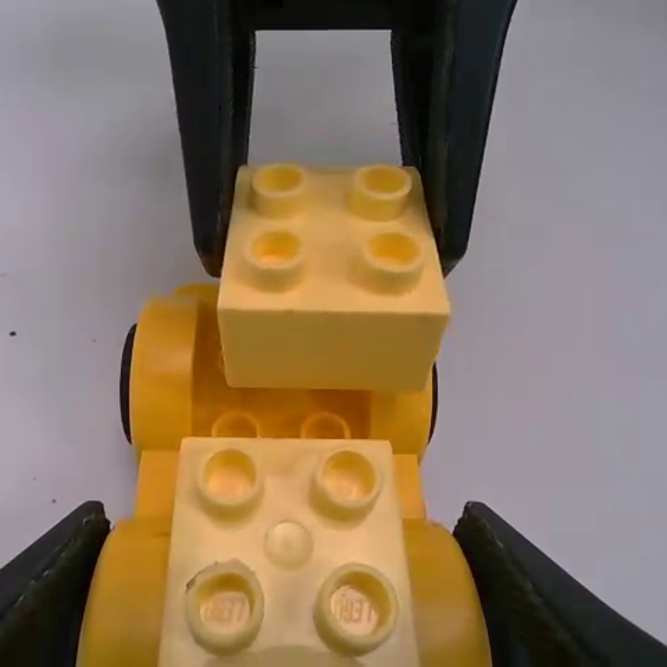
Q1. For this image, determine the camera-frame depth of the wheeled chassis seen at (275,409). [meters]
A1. That's 0.106 m.

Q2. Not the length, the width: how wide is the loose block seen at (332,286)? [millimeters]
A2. About 33 mm.

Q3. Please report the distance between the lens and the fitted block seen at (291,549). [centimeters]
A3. Roughly 7.2 cm from the viewpoint.

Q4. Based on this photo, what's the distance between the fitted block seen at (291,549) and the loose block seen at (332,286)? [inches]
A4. Estimated: 1.4 in.

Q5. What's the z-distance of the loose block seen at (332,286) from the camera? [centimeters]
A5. Estimated at 7.9 cm.

